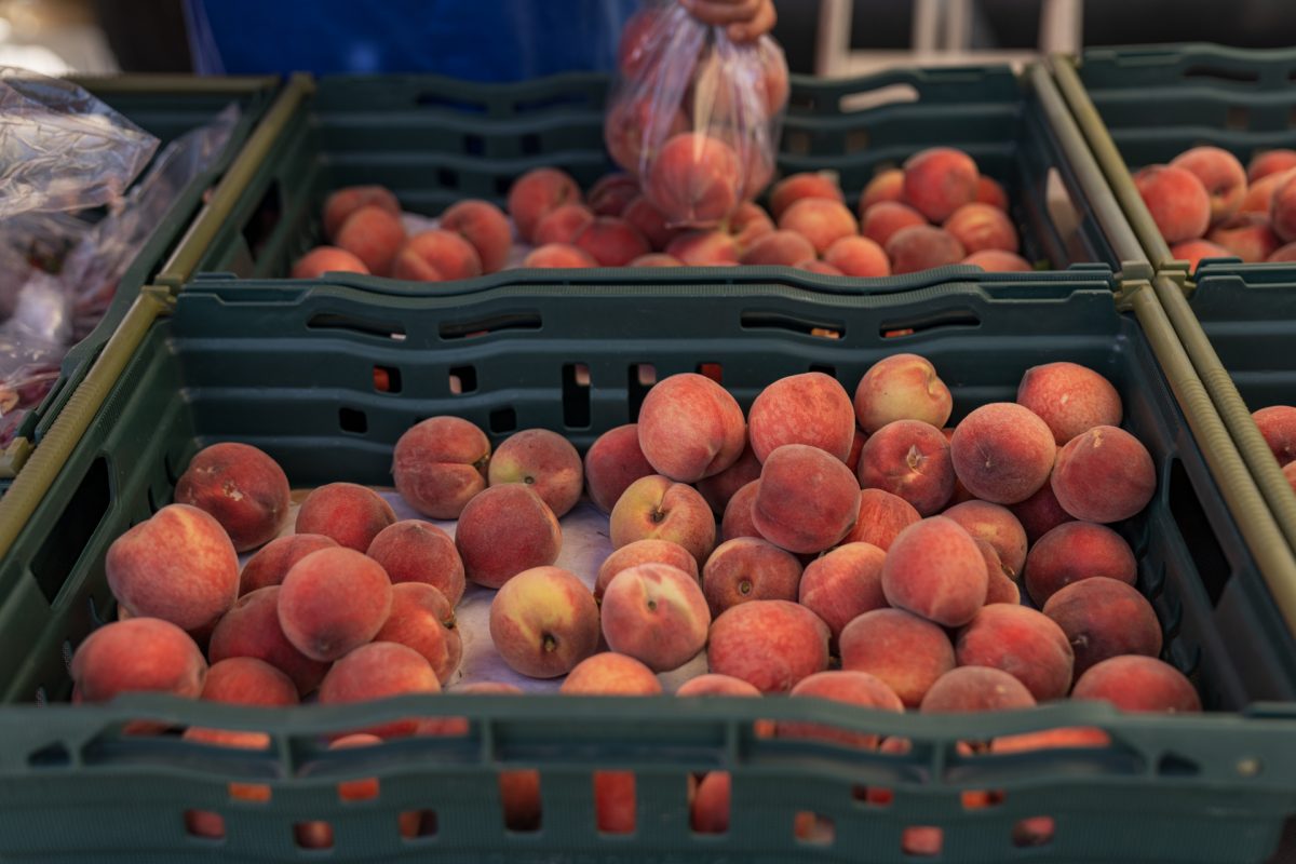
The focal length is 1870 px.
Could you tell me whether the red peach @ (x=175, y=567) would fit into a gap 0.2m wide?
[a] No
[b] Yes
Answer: [b] Yes
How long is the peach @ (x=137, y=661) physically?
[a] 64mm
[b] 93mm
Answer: [a] 64mm
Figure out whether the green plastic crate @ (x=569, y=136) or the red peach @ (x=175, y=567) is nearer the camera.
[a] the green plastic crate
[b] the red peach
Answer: [b] the red peach
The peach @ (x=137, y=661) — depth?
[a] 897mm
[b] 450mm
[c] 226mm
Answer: [a] 897mm
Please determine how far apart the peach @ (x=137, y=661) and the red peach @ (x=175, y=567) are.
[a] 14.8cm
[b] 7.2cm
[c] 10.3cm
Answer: [b] 7.2cm
